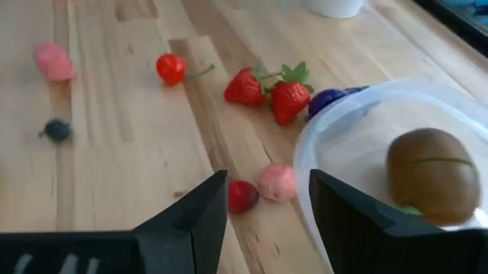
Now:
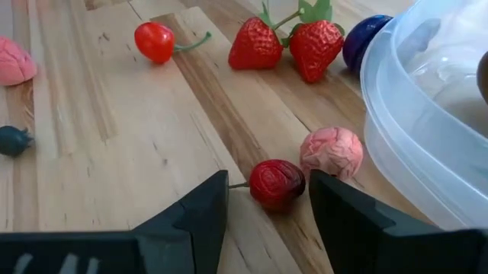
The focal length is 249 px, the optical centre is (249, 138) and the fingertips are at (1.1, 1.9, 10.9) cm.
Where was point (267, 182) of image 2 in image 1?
[235, 194]
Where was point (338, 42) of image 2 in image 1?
[305, 100]
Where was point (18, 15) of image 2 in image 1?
[59, 15]
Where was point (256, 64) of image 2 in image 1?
[244, 102]
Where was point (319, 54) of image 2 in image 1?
[289, 107]
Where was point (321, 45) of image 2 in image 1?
[292, 101]
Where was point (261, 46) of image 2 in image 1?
[249, 92]
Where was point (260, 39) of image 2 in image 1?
[248, 87]
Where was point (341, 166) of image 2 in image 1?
[281, 191]
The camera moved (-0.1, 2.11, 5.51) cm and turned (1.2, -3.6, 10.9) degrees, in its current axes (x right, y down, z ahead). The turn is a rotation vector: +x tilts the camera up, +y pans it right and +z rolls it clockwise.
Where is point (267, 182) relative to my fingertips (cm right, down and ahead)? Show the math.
In image 1: (235, 194)
Lens distortion: small
Corrected for the turn = (235, 194) rotated by (-1.2, 3.6, -10.9) degrees = (262, 200)
Shift in y = 200 - 182 = 18 px
Pixels from centre = 200 - 138 = 62 px
Depth = (focal length * move down - pixels from centre * move ahead) / shift = (249 * 2.11 - 62 * 5.51) / 18 = (525.39 - 341.62) / 18 = 183.77 / 18 = 10.2 cm
Right of the camera = (x - centre x) * depth / focal length = (267 - 249) * 10.2 / 249 = 0.7 cm
Down from the camera = (y - centre y) * depth / focal length = (182 - 138) * 10.2 / 249 = 1.8 cm
Offset = (right, down, depth) - fingertips = (0.7, 1.8, 10.2) - (1.1, 1.9, 10.9) = (-0.4, -0.1, -0.7) cm
Between the fingers? yes
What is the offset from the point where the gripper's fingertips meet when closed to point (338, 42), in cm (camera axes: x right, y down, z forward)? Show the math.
In image 1: (305, 100)
Lens distortion: small
Corrected for the turn = (305, 100) rotated by (-1.2, 3.6, -10.9) degrees = (314, 93)
Shift in y = 93 - 42 = 51 px
Pixels from centre = 93 - 138 = -45 px
Depth = (focal length * move down - pixels from centre * move ahead) / shift = (249 * 2.11 - (-45) * 5.51) / 51 = (525.39 - (-247.95)) / 51 = 773.34 / 51 = 15.2 cm
Right of the camera = (x - centre x) * depth / focal length = (338 - 249) * 15.2 / 249 = 5.4 cm
Down from the camera = (y - centre y) * depth / focal length = (42 - 138) * 15.2 / 249 = -5.9 cm
Offset = (right, down, depth) - fingertips = (5.4, -5.9, 15.2) - (1.1, 1.9, 10.9) = (4.3, -7.8, 4.3) cm
Between the fingers? no
